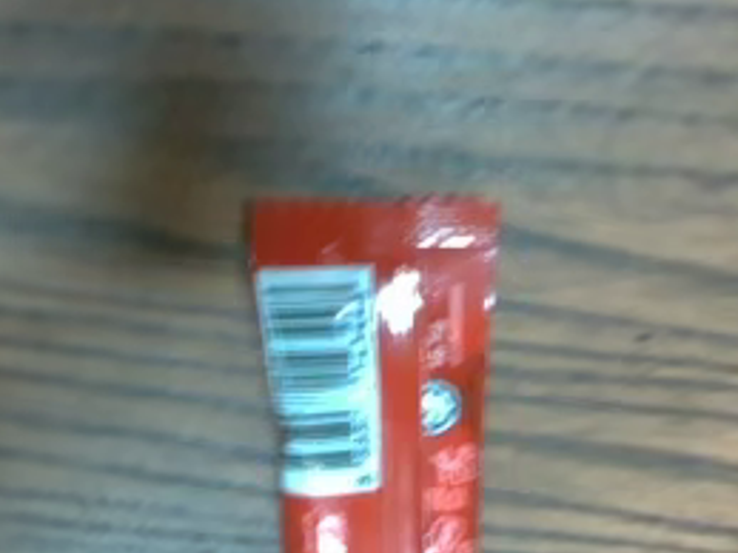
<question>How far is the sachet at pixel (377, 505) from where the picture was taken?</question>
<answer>That's 12.7 cm.</answer>
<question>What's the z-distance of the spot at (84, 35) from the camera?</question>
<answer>Roughly 12.5 cm.</answer>
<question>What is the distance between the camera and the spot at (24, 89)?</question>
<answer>Depth: 12.5 cm.</answer>
